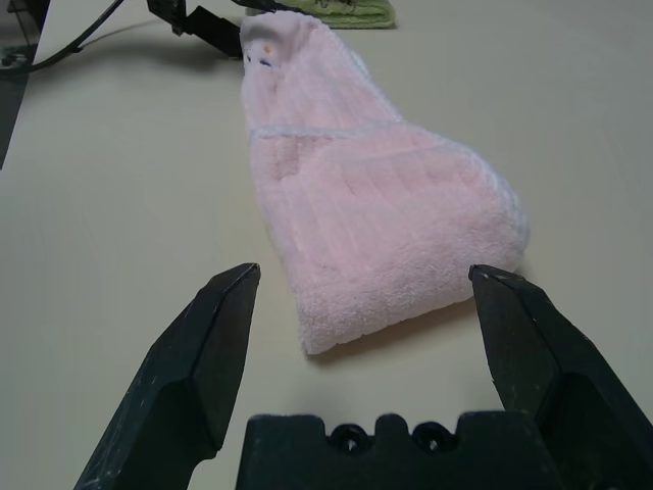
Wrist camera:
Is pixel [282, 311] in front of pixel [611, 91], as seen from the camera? yes
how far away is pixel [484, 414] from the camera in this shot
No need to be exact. 6 centimeters
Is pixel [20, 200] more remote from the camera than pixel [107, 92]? no
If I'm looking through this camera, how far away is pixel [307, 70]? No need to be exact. 34 centimeters
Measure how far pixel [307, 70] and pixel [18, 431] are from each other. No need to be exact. 30 centimeters
